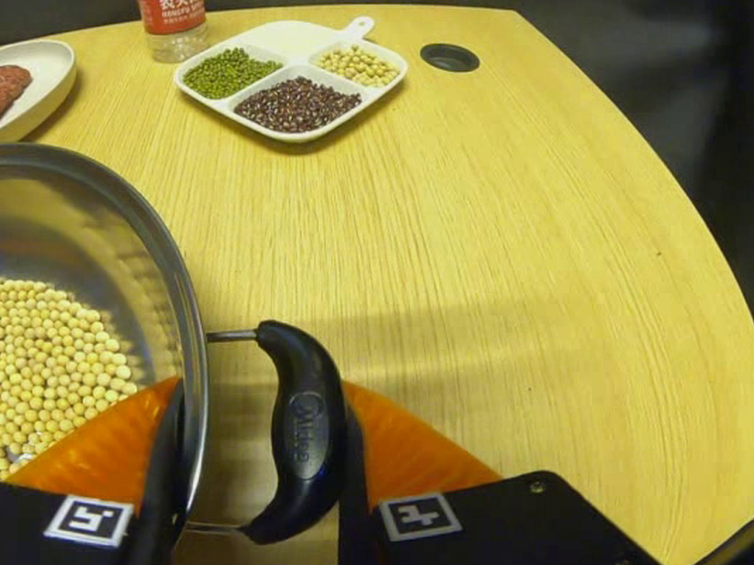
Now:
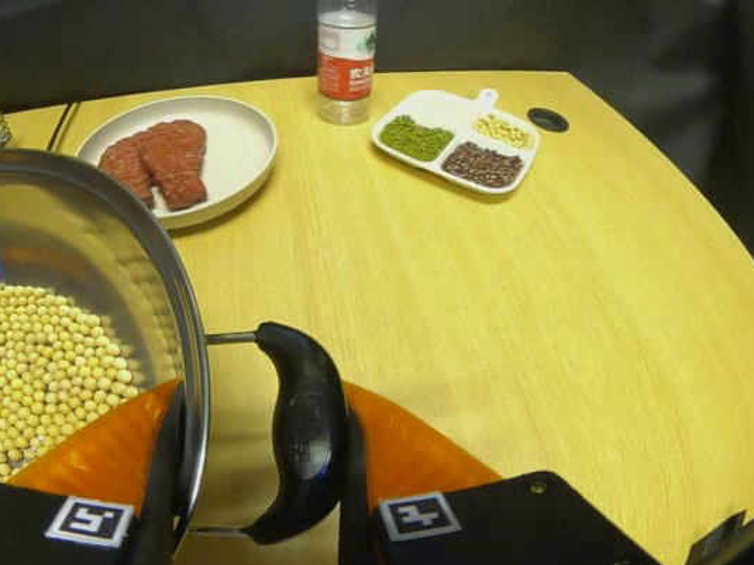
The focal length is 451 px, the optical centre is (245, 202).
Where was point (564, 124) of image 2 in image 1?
[473, 64]
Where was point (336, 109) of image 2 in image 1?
[169, 46]
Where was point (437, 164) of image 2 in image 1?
[233, 101]
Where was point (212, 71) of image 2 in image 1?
[76, 17]
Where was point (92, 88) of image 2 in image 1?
out of view
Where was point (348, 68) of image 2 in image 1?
out of view
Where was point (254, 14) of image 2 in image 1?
out of view
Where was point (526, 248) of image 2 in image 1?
[307, 215]
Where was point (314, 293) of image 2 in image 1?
hidden
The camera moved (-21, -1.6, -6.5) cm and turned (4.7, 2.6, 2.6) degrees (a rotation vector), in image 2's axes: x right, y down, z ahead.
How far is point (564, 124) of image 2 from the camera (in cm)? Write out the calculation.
Match in image 1: (473, 64)
Lens distortion: too large to triangulate
Depth by eye ≈ 45.2 cm
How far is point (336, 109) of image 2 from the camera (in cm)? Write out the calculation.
Match in image 1: (169, 46)
Lens distortion: too large to triangulate
Depth by eye ≈ 48.4 cm
